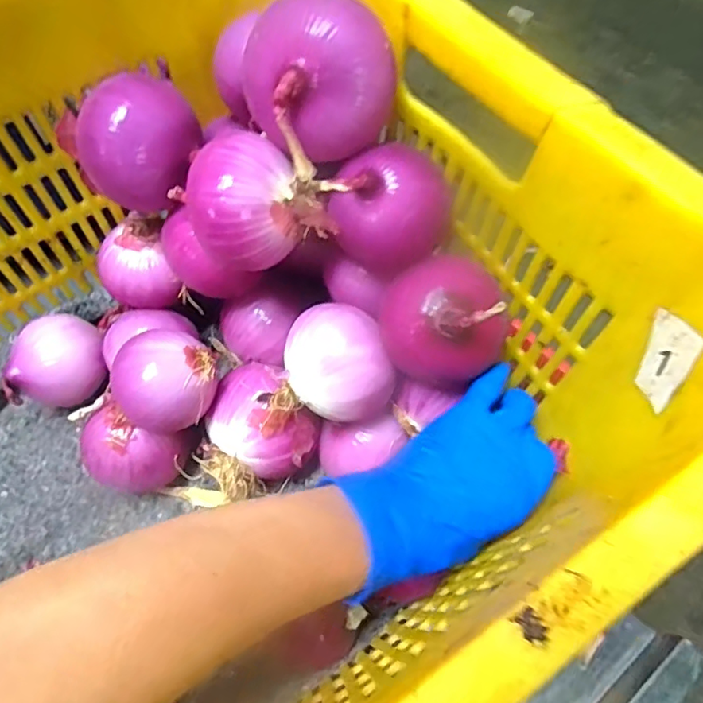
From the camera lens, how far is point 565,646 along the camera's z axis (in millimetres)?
157

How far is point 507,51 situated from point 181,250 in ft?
0.771

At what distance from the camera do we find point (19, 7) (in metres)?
0.319

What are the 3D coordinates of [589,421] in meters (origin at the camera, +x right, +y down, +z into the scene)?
(0.146, 0.043, 0.352)

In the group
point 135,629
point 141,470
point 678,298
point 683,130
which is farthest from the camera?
point 683,130

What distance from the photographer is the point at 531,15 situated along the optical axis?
2383 millimetres

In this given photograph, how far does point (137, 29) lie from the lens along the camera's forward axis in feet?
1.227

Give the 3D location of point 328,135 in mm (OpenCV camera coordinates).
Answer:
(-13, -122, 320)

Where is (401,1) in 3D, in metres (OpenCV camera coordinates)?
(0.027, -0.191, 0.309)

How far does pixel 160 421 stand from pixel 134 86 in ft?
0.711

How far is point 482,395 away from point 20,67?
0.351 metres

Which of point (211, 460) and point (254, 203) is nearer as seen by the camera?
point (254, 203)

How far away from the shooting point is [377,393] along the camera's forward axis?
0.371m

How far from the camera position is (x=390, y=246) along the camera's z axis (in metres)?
0.345

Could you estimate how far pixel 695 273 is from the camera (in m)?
0.244

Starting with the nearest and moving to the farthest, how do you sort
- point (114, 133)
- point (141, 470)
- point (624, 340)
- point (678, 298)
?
point (678, 298), point (624, 340), point (114, 133), point (141, 470)

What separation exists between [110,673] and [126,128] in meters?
0.312

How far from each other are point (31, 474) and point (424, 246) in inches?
14.55

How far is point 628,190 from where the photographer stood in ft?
0.827

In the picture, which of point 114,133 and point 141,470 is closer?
point 114,133

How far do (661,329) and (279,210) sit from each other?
0.691 ft

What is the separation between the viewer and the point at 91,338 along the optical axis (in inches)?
17.87
